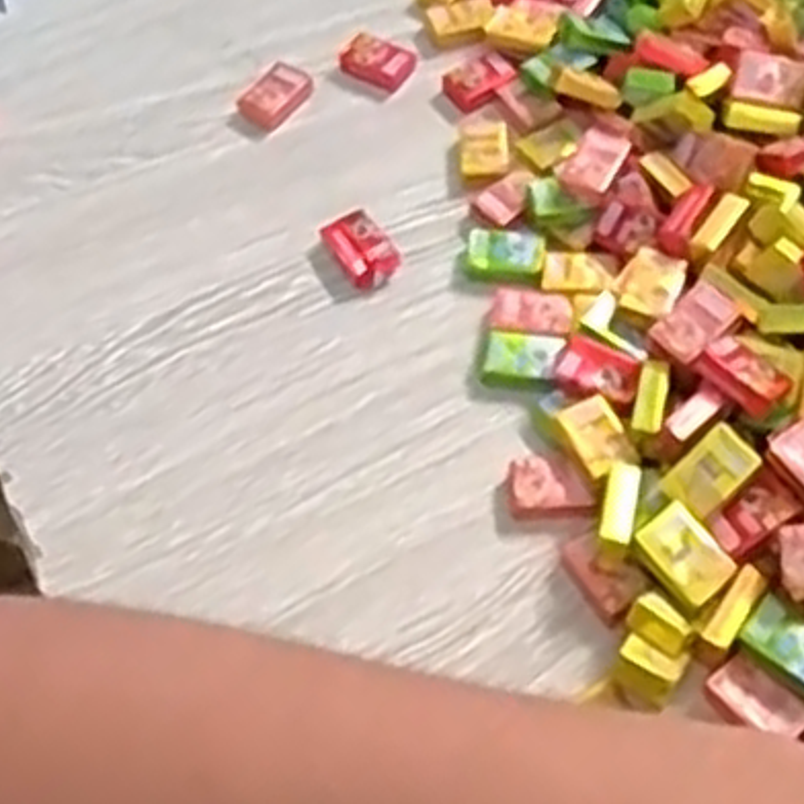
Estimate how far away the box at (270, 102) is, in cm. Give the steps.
Opposite edges: (301, 69), (248, 123)
True span ≈ 2.9 cm
Apparent span = √((301 - 248)² + (123 - 69)²) = 76 px
Focal length ≈ 1350 px
Depth = focal length · true span / apparent span = 1350 · 2.9 / 76 = 51.5 cm
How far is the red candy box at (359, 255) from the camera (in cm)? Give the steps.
Opposite edges: (338, 217), (386, 284)
True span ≈ 2.9 cm
Apparent span = √((386 - 338)² + (284 - 217)²) = 82 px
Depth = focal length · true span / apparent span = 1350 · 2.9 / 82 = 47.7 cm
